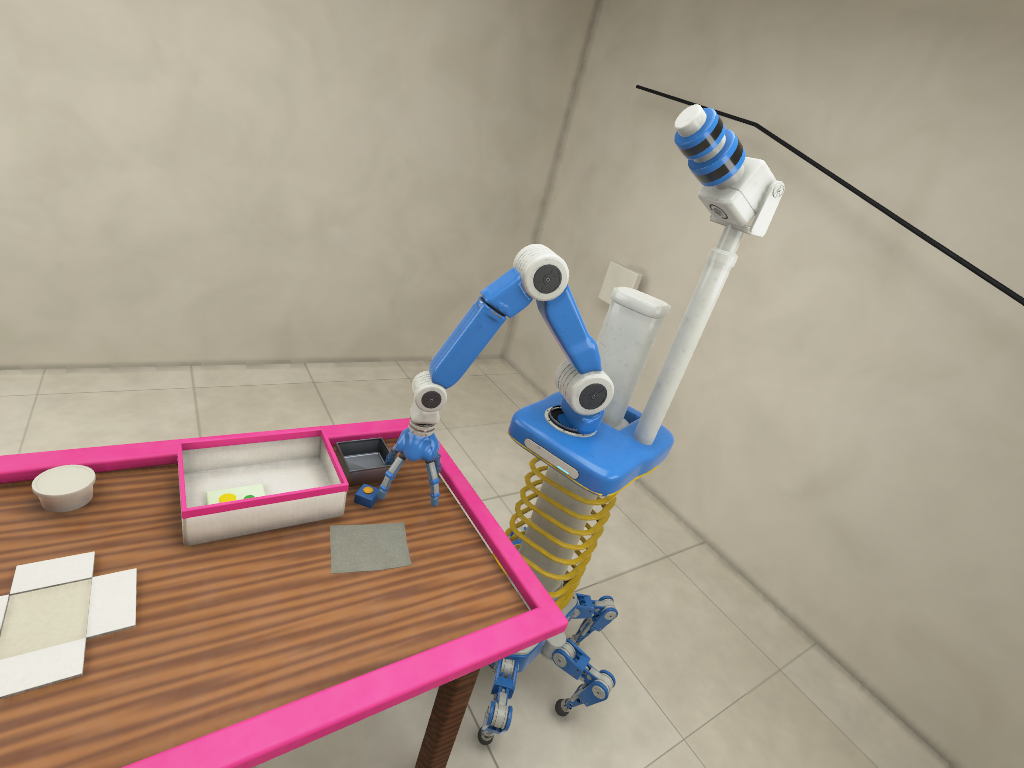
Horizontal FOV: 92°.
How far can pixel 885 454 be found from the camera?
1871 millimetres

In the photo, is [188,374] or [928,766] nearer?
[928,766]

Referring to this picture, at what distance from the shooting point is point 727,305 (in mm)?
2367

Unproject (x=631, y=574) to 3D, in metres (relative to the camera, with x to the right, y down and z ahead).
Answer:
(0.529, 0.843, 2.195)

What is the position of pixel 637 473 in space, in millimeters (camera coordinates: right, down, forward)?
(302, 215, 1191)

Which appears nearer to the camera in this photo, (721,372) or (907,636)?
(907,636)

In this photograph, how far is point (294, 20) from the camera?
2.268 m

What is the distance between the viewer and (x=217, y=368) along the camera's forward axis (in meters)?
2.816

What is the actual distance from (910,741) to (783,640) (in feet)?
1.547

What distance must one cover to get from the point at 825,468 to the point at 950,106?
1350 millimetres

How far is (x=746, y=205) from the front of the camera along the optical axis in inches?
37.59

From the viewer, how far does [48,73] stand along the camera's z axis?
195.9 cm

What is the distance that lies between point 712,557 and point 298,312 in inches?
103.77

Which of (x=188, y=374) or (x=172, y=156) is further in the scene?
(x=188, y=374)

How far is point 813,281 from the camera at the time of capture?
6.722 ft

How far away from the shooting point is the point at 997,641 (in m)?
1.638

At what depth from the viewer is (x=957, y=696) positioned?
1.730 meters

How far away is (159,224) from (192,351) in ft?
2.268

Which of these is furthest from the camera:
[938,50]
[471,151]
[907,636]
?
[471,151]

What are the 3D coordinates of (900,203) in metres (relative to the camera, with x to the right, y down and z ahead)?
(1.408, -0.654, 1.797)

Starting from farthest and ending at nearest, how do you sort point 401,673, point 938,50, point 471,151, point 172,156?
1. point 471,151
2. point 172,156
3. point 938,50
4. point 401,673

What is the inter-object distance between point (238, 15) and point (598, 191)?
1.972 meters

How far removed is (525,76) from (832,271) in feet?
6.763
